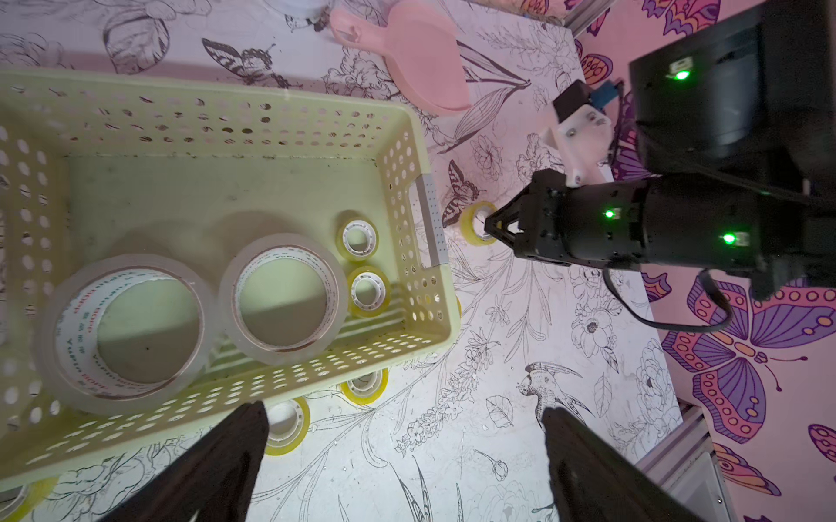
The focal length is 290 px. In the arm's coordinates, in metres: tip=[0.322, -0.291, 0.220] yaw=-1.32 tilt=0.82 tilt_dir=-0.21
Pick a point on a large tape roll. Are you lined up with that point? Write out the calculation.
Large tape roll: at (85, 385)
Spot straight below the gripper: (327, 374)
Error right in the image ≈ -0.142 m
Error up in the image ≈ -0.004 m
Image right, in the arm's axes = (cos(yaw), sin(yaw)) = (cos(-1.32), sin(-1.32)) = (0.248, -0.969)
Image up, in the arm's axes = (-sin(yaw), cos(yaw)) = (0.969, 0.248)
Move = error right × image right + error up × image up = -0.142 × (0.248, -0.969) + (-0.004) × (0.969, 0.248) = (-0.039, 0.137) m
New position = tip + move = (0.322, -0.291) + (-0.039, 0.137) = (0.283, -0.154) m
Length of the move = √((-0.039)² + 0.137²) = 0.142 m
Lined up (within 0.02 m)? 0.142 ≥ 0.02, so no
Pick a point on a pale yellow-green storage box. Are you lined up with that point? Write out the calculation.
Pale yellow-green storage box: at (123, 153)
Spot straight below the gripper: (327, 374)
Error right in the image ≈ -0.165 m
Error up in the image ≈ 0.163 m
Image right, in the arm's axes = (cos(yaw), sin(yaw)) = (cos(-1.32), sin(-1.32)) = (0.248, -0.969)
Image up, in the arm's axes = (-sin(yaw), cos(yaw)) = (0.969, 0.248)
Move = error right × image right + error up × image up = -0.165 × (0.248, -0.969) + 0.163 × (0.969, 0.248) = (0.117, 0.200) m
New position = tip + move = (0.322, -0.291) + (0.117, 0.200) = (0.439, -0.091) m
Length of the move = √(0.117² + 0.200²) = 0.232 m
Lined up (within 0.02 m)? 0.232 ≥ 0.02, so no
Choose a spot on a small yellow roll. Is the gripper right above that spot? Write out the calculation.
Small yellow roll: at (367, 274)
Spot straight below the gripper: (327, 374)
Error right in the image ≈ 0.046 m
Error up in the image ≈ 0.081 m
Image right, in the arm's axes = (cos(yaw), sin(yaw)) = (cos(-1.32), sin(-1.32)) = (0.248, -0.969)
Image up, in the arm's axes = (-sin(yaw), cos(yaw)) = (0.969, 0.248)
Move = error right × image right + error up × image up = 0.046 × (0.248, -0.969) + 0.081 × (0.969, 0.248) = (0.090, -0.024) m
New position = tip + move = (0.322, -0.291) + (0.090, -0.024) = (0.412, -0.315) m
Length of the move = √(0.090² + (-0.024)²) = 0.093 m
Lined up (within 0.02 m)? 0.093 ≥ 0.02, so no
